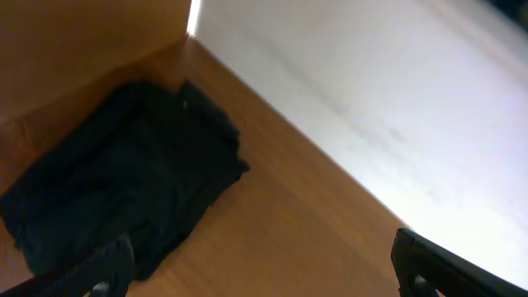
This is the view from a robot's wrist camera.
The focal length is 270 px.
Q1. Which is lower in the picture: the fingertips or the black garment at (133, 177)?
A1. The fingertips are lower in the picture.

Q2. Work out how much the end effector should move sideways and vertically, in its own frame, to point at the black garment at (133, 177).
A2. Move the gripper 7.8 inches left and 5.7 inches down.

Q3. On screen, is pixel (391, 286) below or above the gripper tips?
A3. Pixel (391, 286) appears below the gripper tips in the 2D image.

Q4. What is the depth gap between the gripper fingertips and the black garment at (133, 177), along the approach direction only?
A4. Approx. 10.8 inches.

